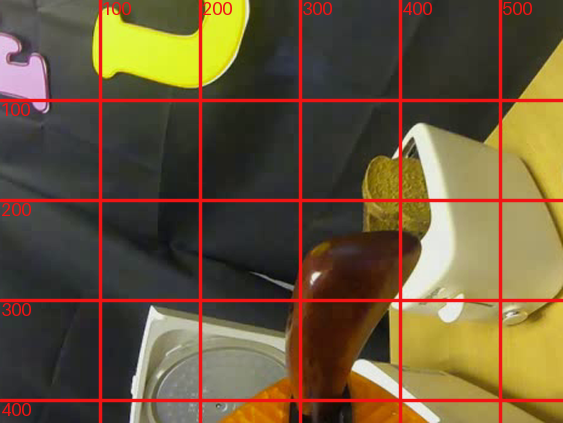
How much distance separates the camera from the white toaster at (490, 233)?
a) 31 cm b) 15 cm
a) 31 cm
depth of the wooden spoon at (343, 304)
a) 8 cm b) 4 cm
a) 8 cm
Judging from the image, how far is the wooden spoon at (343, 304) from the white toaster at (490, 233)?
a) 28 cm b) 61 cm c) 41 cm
a) 28 cm
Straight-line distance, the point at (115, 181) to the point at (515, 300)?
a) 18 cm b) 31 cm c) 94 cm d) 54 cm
c) 94 cm
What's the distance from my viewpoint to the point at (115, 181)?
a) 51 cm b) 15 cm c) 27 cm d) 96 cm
d) 96 cm
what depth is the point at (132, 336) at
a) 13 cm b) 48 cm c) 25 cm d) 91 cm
d) 91 cm
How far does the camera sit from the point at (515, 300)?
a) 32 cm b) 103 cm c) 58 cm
a) 32 cm
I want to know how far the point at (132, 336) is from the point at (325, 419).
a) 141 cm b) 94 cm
b) 94 cm
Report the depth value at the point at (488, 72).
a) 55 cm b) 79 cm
a) 55 cm
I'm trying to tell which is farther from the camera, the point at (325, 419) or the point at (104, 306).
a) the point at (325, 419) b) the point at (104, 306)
b) the point at (104, 306)
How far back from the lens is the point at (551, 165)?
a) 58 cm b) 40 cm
b) 40 cm
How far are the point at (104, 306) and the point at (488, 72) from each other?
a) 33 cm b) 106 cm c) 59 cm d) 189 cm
b) 106 cm
